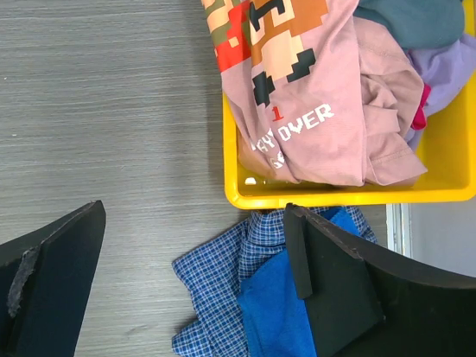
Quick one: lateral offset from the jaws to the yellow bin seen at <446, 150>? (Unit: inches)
Right: 10.1 in.
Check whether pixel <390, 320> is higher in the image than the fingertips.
No.
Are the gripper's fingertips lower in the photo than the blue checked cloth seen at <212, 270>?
No.
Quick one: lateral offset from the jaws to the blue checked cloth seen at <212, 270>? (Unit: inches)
Right: 0.6 in.
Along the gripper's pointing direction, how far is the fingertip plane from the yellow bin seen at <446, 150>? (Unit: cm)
15.9 cm.
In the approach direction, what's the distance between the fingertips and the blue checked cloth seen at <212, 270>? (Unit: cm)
6.9 cm.
